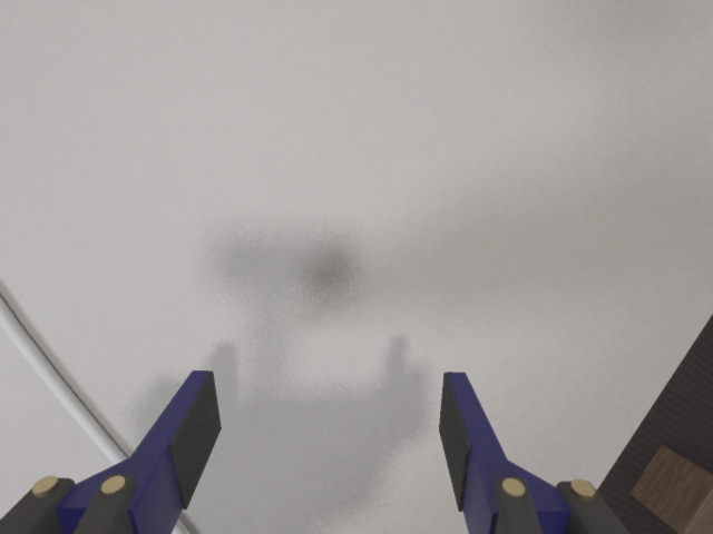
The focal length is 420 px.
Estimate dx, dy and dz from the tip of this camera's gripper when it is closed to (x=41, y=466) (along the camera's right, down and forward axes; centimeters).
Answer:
(-12.7, 4.1, 4.1)

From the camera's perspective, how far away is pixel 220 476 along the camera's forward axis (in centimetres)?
20.3

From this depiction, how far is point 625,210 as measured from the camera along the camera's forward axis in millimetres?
233

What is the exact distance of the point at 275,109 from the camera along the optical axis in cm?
17.6

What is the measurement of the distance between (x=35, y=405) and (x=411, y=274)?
17.4cm

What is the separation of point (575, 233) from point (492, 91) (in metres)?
0.089

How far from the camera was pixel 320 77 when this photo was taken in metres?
0.178

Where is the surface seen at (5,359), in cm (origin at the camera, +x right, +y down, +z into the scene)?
(-14.2, 3.8, 16.9)

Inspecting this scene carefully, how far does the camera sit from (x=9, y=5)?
14.7 cm

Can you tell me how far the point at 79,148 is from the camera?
161mm

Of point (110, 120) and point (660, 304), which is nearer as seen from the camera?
point (110, 120)

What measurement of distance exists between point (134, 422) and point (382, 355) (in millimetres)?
118

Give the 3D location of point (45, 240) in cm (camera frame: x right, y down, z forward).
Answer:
(-12.2, -1.0, 16.5)

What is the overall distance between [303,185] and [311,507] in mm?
166

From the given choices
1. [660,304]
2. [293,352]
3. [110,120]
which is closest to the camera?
[110,120]

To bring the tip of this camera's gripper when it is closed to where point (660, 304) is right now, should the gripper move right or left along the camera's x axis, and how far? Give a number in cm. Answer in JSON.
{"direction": "right", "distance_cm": 19.2}

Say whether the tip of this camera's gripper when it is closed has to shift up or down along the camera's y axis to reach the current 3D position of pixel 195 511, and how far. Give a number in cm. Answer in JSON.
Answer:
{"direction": "down", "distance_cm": 7.4}

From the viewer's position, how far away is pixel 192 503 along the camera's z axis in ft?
0.664

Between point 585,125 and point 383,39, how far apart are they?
0.374 ft

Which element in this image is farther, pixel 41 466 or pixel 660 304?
pixel 660 304

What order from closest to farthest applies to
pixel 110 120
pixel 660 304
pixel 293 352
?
pixel 110 120 → pixel 293 352 → pixel 660 304

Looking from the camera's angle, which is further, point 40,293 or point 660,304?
point 660,304

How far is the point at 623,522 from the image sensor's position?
168.8cm

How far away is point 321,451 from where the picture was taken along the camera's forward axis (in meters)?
0.215

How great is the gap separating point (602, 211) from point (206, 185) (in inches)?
8.03

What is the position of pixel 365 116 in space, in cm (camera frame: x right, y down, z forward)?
(0.4, -6.7, 18.6)

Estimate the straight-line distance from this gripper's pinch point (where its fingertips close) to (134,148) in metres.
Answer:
0.124
